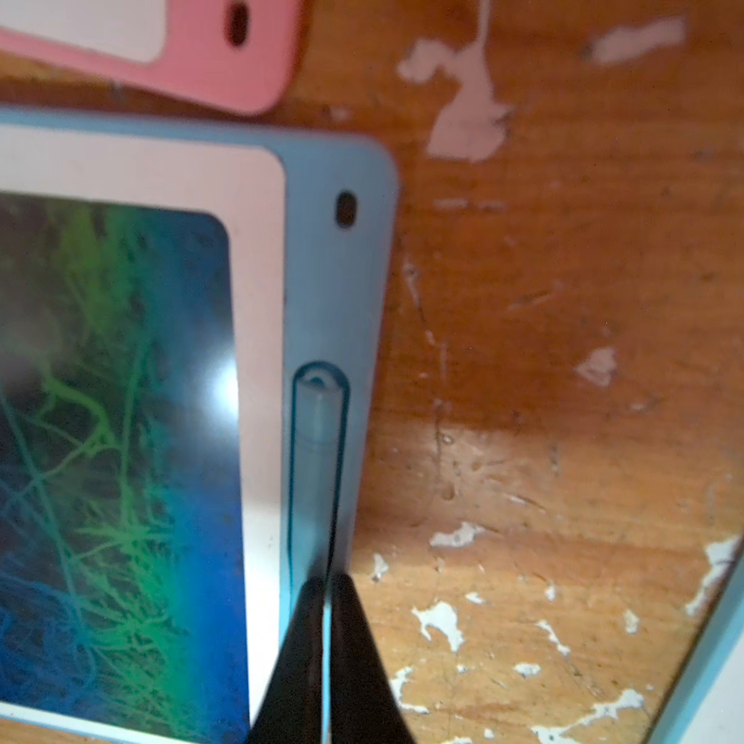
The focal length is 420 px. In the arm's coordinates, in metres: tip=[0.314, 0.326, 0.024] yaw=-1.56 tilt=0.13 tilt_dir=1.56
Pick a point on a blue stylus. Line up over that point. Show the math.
Blue stylus: pixel (317, 444)
Where the gripper would land: (337, 581)
Offset right in the image ≈ -0.004 m
Offset up in the image ≈ 0.040 m
Image right, in the arm's axes = (cos(yaw), sin(yaw)) = (cos(-1.56), sin(-1.56)) = (0.011, -1.000)
Image up, in the arm's axes = (-sin(yaw), cos(yaw)) = (1.000, 0.011)
Move = offset right × image right + offset up × image up = -0.004 × (0.011, -1.000) + 0.040 × (1.000, 0.011) = (0.040, 0.004) m
Goal = tip + move = (0.314, 0.326) + (0.040, 0.004) = (0.354, 0.330) m
Length of the move = √(0.040² + 0.004²) = 0.040 m
Lined up before the move (within 0.02 m)? 0.040 ≥ 0.02, so no
